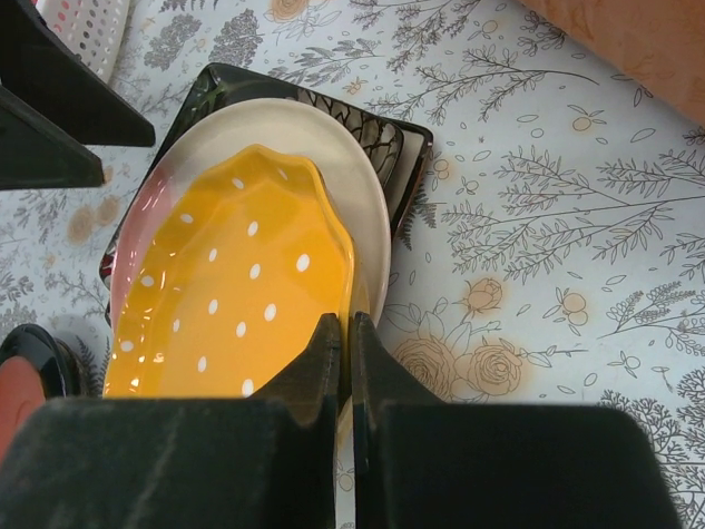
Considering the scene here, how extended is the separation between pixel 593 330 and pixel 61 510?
22.8cm

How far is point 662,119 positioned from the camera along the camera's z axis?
0.713 ft

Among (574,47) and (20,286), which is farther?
(20,286)

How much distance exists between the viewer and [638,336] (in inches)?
7.97

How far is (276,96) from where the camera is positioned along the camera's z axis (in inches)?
11.64

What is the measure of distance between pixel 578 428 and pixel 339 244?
0.443ft

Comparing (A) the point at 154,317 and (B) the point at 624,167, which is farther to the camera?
(A) the point at 154,317

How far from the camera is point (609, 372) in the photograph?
0.205 metres

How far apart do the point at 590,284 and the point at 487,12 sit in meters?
0.181

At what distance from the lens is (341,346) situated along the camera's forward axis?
0.115m

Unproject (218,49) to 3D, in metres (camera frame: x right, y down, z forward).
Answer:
(-0.118, -0.190, 0.385)

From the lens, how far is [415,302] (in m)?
0.255

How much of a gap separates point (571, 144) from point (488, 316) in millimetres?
103

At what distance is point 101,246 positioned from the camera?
1.313 ft

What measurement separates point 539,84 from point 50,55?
26.9cm

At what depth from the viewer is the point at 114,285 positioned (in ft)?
0.985

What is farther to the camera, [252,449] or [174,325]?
[174,325]

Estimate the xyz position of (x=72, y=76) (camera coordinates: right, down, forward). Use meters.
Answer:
(-0.153, -0.103, 0.238)

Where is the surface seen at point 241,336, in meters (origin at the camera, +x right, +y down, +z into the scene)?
(-0.052, 0.034, 0.204)

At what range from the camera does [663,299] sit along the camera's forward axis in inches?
7.92

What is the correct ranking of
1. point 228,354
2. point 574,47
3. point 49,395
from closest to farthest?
point 228,354, point 574,47, point 49,395

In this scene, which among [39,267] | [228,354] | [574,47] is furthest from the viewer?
[39,267]

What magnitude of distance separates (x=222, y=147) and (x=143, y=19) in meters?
0.276
